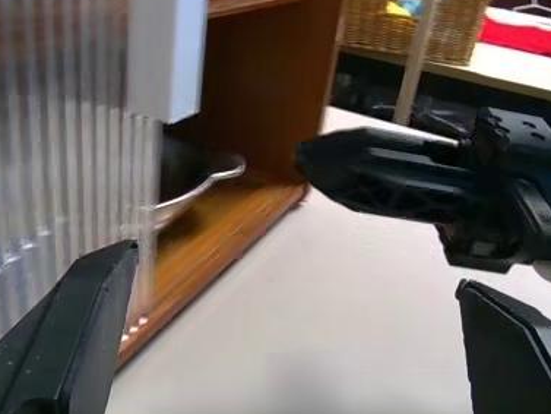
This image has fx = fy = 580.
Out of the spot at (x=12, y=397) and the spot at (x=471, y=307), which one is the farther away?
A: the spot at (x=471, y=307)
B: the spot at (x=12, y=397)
A
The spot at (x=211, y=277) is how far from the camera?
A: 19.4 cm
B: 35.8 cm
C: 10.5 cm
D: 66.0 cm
B
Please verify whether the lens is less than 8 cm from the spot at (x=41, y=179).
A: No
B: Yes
A
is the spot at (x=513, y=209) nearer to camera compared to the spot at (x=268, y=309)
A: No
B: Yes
B
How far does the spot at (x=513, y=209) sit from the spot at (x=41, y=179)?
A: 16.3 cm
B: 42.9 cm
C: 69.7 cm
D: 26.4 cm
A
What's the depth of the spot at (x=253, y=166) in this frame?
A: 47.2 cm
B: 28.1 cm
A
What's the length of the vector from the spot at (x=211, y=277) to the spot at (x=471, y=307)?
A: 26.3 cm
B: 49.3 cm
A
